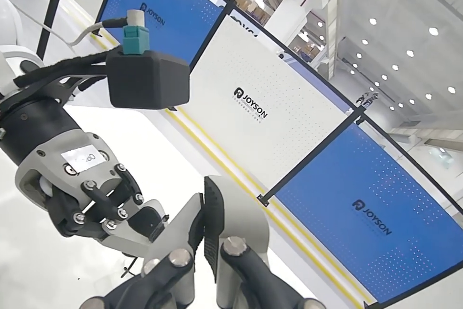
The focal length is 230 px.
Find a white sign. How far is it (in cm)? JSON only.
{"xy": [263, 114], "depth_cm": 191.6}
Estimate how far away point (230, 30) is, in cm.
183.0
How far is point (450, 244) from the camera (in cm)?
170.4
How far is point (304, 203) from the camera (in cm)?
211.1
